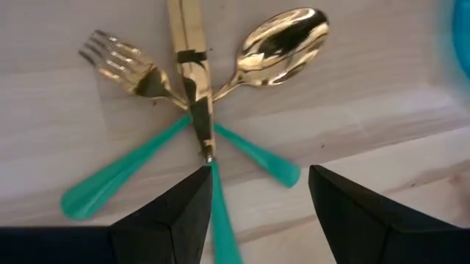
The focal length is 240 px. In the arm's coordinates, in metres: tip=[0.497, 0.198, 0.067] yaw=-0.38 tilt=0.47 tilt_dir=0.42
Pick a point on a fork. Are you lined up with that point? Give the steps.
Fork: at (120, 61)
Going straight down, the gripper lands at: (221, 157)
Gap right in the picture ~ -0.065 m
Gap up in the picture ~ 0.060 m
Picture right, in the arm's axes = (cos(yaw), sin(yaw)) = (cos(-0.38), sin(-0.38)) = (0.929, -0.371)
Picture up, in the arm's axes = (-sin(yaw), cos(yaw)) = (0.371, 0.929)
Move = gap right * picture right + gap up * picture up = -0.065 * (0.929, -0.371) + 0.060 * (0.371, 0.929) = (-0.038, 0.080) m
New position = tip + move = (0.497, 0.198) + (-0.038, 0.080) = (0.459, 0.278) m
Length of the move = sqrt((-0.038)**2 + 0.080**2) = 0.089 m
Lined up (within 0.02 m)? 0.089 >= 0.02, so no
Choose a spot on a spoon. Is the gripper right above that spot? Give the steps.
Spoon: at (281, 46)
Going straight down, the gripper lands at: (221, 157)
Gap right in the picture ~ 0.032 m
Gap up in the picture ~ 0.074 m
Picture right, in the arm's axes = (cos(yaw), sin(yaw)) = (cos(-0.38), sin(-0.38)) = (0.929, -0.371)
Picture up, in the arm's axes = (-sin(yaw), cos(yaw)) = (0.371, 0.929)
Move = gap right * picture right + gap up * picture up = 0.032 * (0.929, -0.371) + 0.074 * (0.371, 0.929) = (0.057, 0.057) m
New position = tip + move = (0.497, 0.198) + (0.057, 0.057) = (0.554, 0.255) m
Length of the move = sqrt(0.057**2 + 0.057**2) = 0.081 m
Lined up (within 0.02 m)? 0.081 >= 0.02, so no
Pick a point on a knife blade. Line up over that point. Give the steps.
Knife blade: at (188, 36)
Going straight down, the gripper lands at: (221, 157)
Gap right in the picture ~ -0.025 m
Gap up in the picture ~ 0.077 m
Picture right, in the arm's axes = (cos(yaw), sin(yaw)) = (cos(-0.38), sin(-0.38)) = (0.929, -0.371)
Picture up, in the arm's axes = (-sin(yaw), cos(yaw)) = (0.371, 0.929)
Move = gap right * picture right + gap up * picture up = -0.025 * (0.929, -0.371) + 0.077 * (0.371, 0.929) = (0.005, 0.081) m
New position = tip + move = (0.497, 0.198) + (0.005, 0.081) = (0.502, 0.279) m
Length of the move = sqrt(0.005**2 + 0.081**2) = 0.081 m
Lined up to begin with (within 0.02 m)? 0.081 >= 0.02, so no
